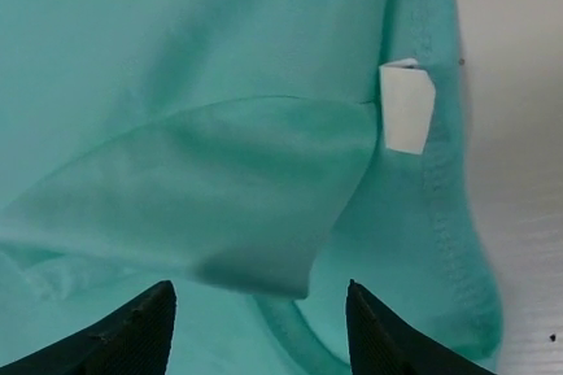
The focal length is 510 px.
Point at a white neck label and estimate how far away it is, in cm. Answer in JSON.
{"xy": [406, 107], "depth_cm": 15.8}
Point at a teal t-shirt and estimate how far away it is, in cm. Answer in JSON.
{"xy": [112, 25], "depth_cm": 19.4}
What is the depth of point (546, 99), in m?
0.15
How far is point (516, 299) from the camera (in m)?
0.17
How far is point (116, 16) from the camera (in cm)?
19.2
